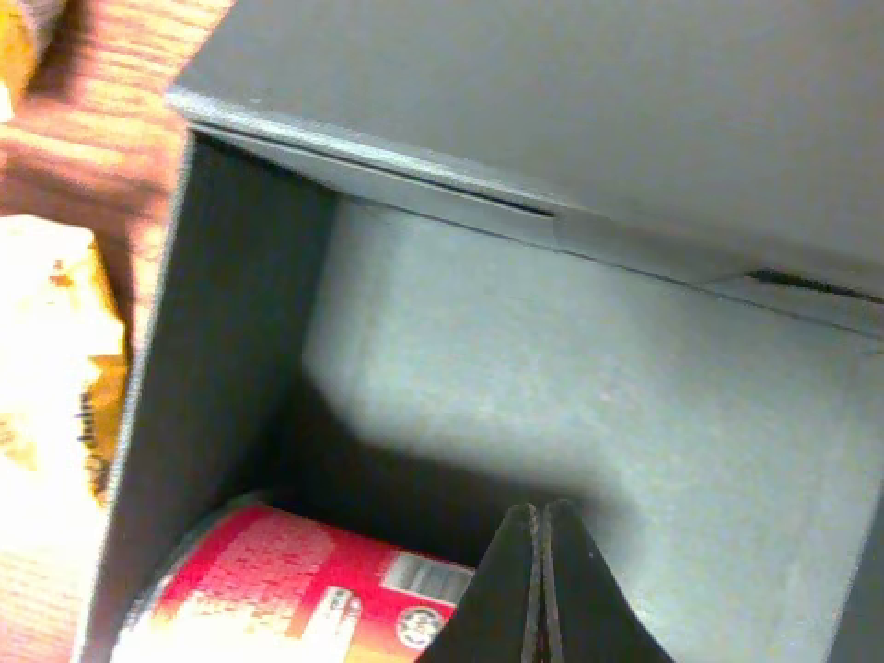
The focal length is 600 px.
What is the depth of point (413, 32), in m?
0.128
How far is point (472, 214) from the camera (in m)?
0.151
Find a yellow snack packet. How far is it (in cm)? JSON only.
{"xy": [35, 328], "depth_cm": 18.4}
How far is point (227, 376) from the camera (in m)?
0.153
